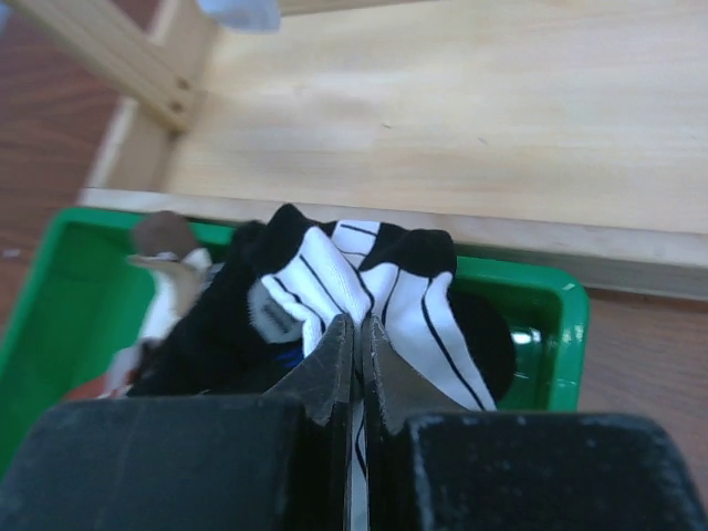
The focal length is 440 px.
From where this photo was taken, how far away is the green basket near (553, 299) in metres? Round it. 0.21 m
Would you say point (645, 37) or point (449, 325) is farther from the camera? point (645, 37)
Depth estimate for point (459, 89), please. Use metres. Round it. 0.31 m
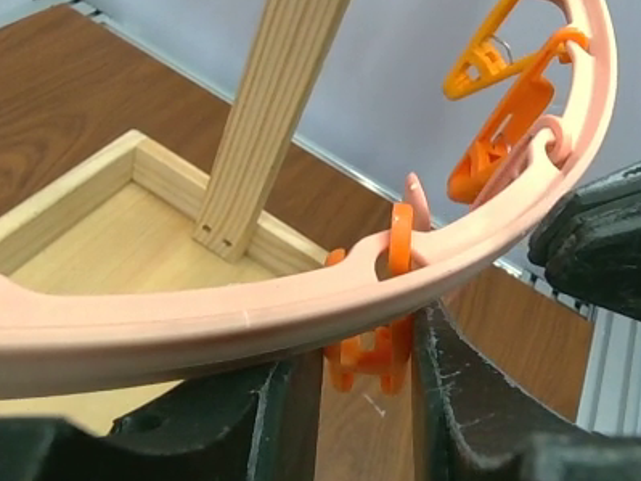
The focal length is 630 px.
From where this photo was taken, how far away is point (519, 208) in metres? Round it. 0.12 m
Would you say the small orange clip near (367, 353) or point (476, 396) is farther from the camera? the small orange clip near (367, 353)
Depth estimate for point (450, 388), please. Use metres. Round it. 0.09 m
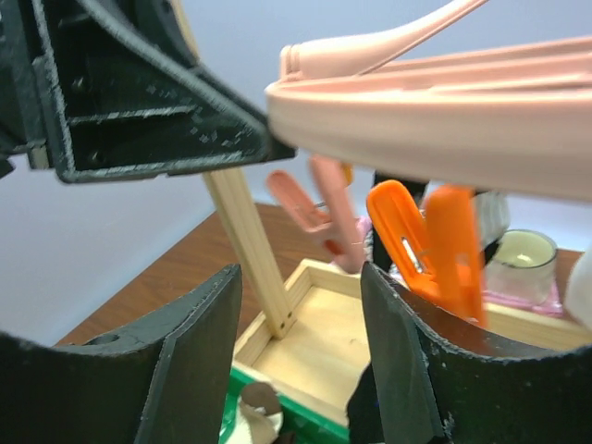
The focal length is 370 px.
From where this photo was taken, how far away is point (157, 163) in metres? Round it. 0.15 m
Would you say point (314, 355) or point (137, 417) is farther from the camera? point (314, 355)
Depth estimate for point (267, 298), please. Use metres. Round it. 0.52 m
